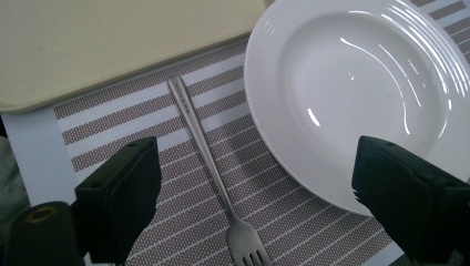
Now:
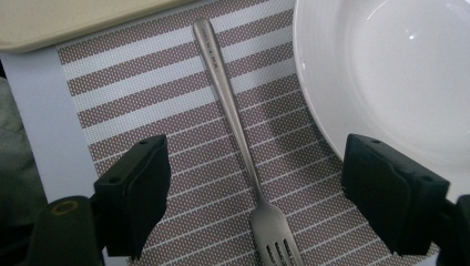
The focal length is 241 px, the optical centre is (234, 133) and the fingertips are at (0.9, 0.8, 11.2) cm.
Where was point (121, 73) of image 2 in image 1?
[109, 123]
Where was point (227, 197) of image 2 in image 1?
[205, 219]
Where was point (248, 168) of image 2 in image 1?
[220, 192]
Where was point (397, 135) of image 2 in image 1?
[336, 154]
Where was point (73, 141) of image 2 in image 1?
[67, 183]
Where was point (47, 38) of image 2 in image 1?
[46, 99]
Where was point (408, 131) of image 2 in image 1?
[345, 150]
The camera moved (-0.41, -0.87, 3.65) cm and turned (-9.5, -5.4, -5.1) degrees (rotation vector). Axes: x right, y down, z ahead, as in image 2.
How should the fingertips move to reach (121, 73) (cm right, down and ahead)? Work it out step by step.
Match in image 1: (109, 123)
Lens distortion: small
Corrected for the turn = (109, 123) rotated by (9.5, 5.4, 5.1) degrees = (137, 74)
Parallax in x = 137 - 121 = 16 px
Pixels from centre = 137 - 234 = -97 px
Depth = (focal length · move right - pixels from centre · move ahead) / parallax = (241 · (-0.41) - (-97) · 3.65) / 16 = (-98.81 - (-354.05)) / 16 = 255.24 / 16 = 16.0 cm
Right of the camera = (x - centre x) · depth / focal length = (121 - 234) · 16.0 / 241 = -7.5 cm
Down from the camera = (y - centre y) · depth / focal length = (73 - 133) · 16.0 / 241 = -4.0 cm
From the fingertips = (right, down, depth) - fingertips = (-7.5, -4.0, 16.0) - (0.9, 0.8, 11.2) = (-8.4, -4.8, 4.8) cm
Would closing now pinch that exact spot? no
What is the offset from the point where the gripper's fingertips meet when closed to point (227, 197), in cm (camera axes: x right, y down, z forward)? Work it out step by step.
Match in image 1: (205, 219)
Lens distortion: small
Corrected for the turn = (205, 219) rotated by (9.5, 5.4, 5.1) degrees = (223, 174)
Parallax in y = 174 - 197 = -23 px
Pixels from centre = 174 - 133 = 41 px
Depth = (focal length · move down - pixels from centre · move ahead) / parallax = (241 · (-0.87) - 41 · 3.65) / (-23) = (-209.67 - 149.65) / (-23) = -359.32 / (-23) = 15.6 cm
Right of the camera = (x - centre x) · depth / focal length = (227 - 234) · 15.6 / 241 = -0.5 cm
Down from the camera = (y - centre y) · depth / focal length = (197 - 133) · 15.6 / 241 = 4.1 cm
From the fingertips = (right, down, depth) - fingertips = (-0.5, 4.1, 15.6) - (0.9, 0.8, 11.2) = (-1.4, 3.3, 4.4) cm
Would closing now pinch that exact spot? no
